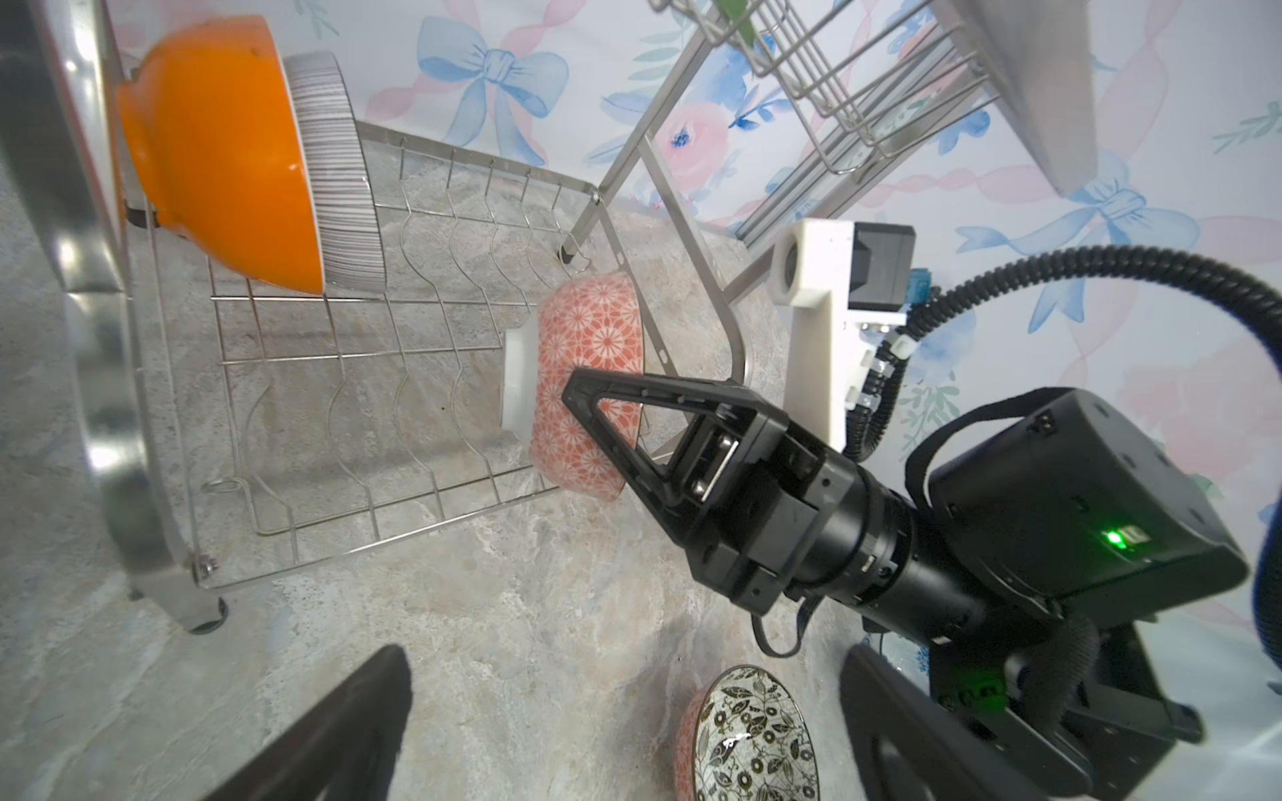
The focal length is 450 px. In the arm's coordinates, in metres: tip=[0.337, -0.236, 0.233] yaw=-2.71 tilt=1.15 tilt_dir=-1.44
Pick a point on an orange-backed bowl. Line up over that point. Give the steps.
Orange-backed bowl: at (207, 112)
Spot straight below the gripper: (403, 711)
Offset right in the image ≈ -0.150 m
Offset up in the image ≈ 0.185 m
Image right, in the arm's axes = (cos(yaw), sin(yaw)) = (cos(-2.71), sin(-2.71)) = (-0.908, -0.418)
Image up, in the arm's axes = (-sin(yaw), cos(yaw)) = (0.418, -0.908)
Move = offset right × image right + offset up × image up = -0.150 × (-0.908, -0.418) + 0.185 × (0.418, -0.908) = (0.214, -0.105) m
Target = tip + move = (0.337, -0.236) + (0.214, -0.105) = (0.551, -0.341) m
Distance to move = √(0.214² + (-0.105)²) = 0.238 m
Lined up to begin with (within 0.02 m)? 0.238 ≥ 0.02, so no
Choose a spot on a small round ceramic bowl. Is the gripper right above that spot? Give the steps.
Small round ceramic bowl: at (745, 752)
Spot straight below the gripper: (403, 711)
Offset right in the image ≈ 0.249 m
Offset up in the image ≈ -0.023 m
Image right, in the arm's axes = (cos(yaw), sin(yaw)) = (cos(-2.71), sin(-2.71)) = (-0.908, -0.418)
Image up, in the arm's axes = (-sin(yaw), cos(yaw)) = (0.418, -0.908)
Move = offset right × image right + offset up × image up = 0.249 × (-0.908, -0.418) + (-0.023) × (0.418, -0.908) = (-0.236, -0.083) m
Target = tip + move = (0.337, -0.236) + (-0.236, -0.083) = (0.101, -0.319) m
Distance to move = √((-0.236)² + (-0.083)²) = 0.250 m
Lined up (within 0.02 m)? 0.250 ≥ 0.02, so no
